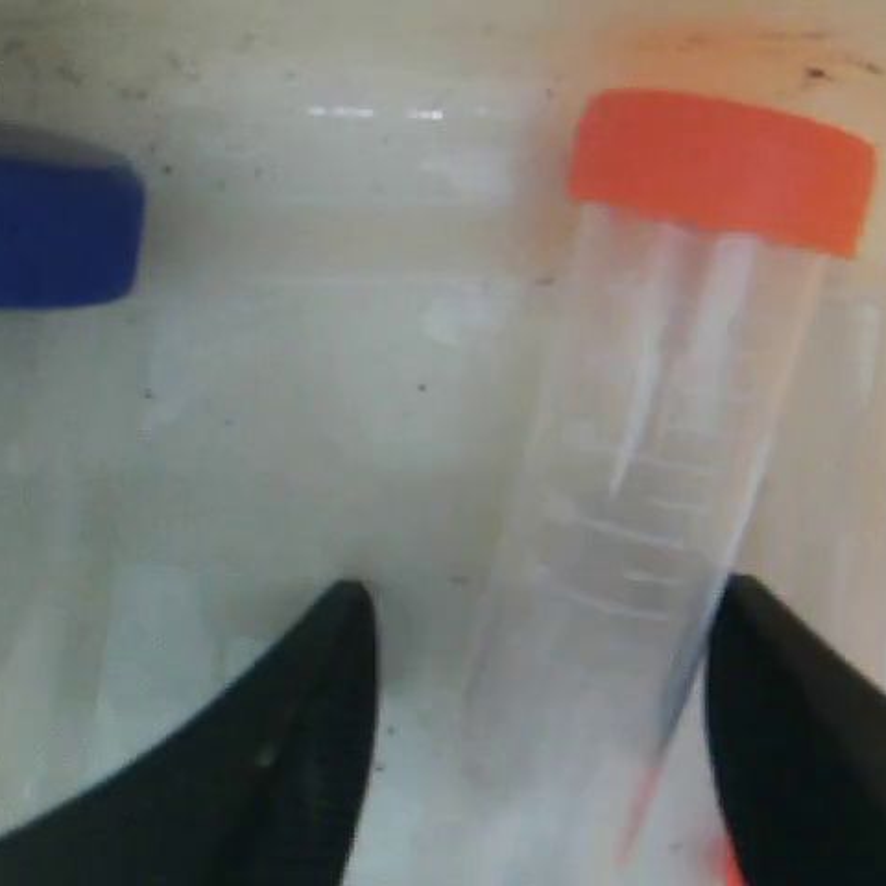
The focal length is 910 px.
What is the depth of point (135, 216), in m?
0.097
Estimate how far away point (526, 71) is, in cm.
10.6
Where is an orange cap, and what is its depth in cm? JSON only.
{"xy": [720, 167], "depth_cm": 9.9}
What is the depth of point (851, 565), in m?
0.135
